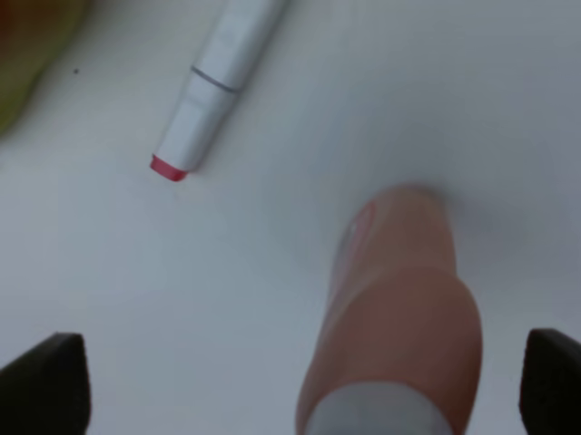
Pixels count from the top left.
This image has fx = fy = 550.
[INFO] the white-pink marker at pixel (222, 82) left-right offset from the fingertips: Left 2.2cm.
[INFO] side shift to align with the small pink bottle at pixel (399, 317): Right 1.9cm.
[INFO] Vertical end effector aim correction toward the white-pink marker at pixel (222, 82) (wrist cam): Up.
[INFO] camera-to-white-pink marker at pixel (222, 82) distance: 17.7cm.
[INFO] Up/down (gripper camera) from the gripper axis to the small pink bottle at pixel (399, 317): Up.
